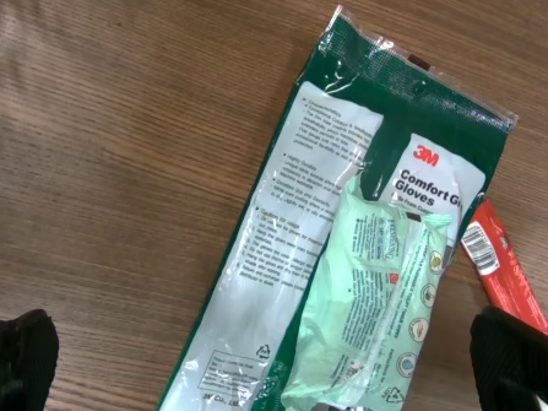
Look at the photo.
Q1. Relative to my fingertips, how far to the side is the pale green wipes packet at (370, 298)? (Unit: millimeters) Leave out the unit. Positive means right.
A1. +54

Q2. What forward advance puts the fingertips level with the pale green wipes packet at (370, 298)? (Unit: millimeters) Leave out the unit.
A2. 85

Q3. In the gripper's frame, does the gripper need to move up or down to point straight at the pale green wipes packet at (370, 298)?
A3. down

